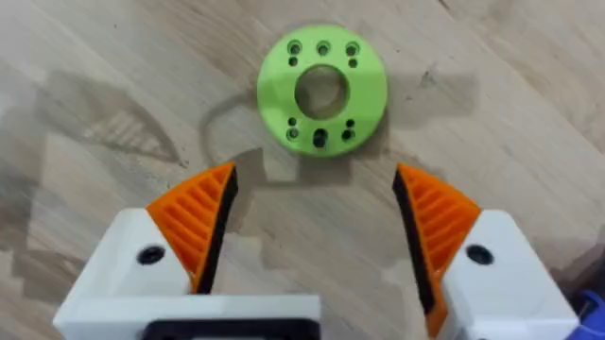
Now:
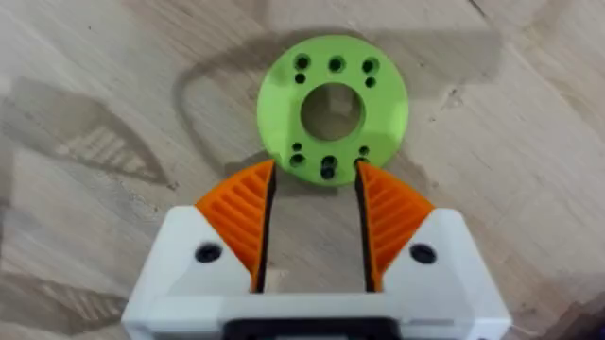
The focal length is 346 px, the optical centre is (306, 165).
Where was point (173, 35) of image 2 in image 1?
[185, 31]
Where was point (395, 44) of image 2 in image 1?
[374, 34]
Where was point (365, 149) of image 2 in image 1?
[351, 122]
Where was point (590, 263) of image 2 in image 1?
[562, 227]
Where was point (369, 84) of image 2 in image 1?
[351, 65]
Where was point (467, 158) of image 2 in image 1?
[442, 131]
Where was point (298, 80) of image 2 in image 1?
[291, 63]
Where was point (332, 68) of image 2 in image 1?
[320, 52]
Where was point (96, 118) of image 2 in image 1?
[118, 104]
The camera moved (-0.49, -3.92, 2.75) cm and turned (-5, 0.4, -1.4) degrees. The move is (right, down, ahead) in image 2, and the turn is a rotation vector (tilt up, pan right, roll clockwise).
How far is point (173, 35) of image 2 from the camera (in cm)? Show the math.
In image 1: (185, 31)
Lens distortion: small
Without the rotation = (185, 31) rotated by (5, -0.4, 1.4) degrees = (181, -9)
Disparity in y = -9 - 35 = -44 px
Pixels from centre = -9 - 165 = -174 px
Depth = (focal length × move down - pixels from centre × move ahead) / disparity = (346 × (-3.92) - (-174) × 2.75) / (-44) = (-1356.32 - (-478.5)) / (-44) = -877.82 / (-44) = 20.0 cm
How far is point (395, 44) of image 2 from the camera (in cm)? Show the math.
In image 1: (374, 34)
Lens distortion: small
Without the rotation = (374, 34) rotated by (5, -0.4, 1.4) degrees = (378, 0)
Disparity in y = 0 - 44 = -44 px
Pixels from centre = 0 - 165 = -165 px
Depth = (focal length × move down - pixels from centre × move ahead) / disparity = (346 × (-3.92) - (-165) × 2.75) / (-44) = (-1356.32 - (-453.75)) / (-44) = -902.57 / (-44) = 20.5 cm
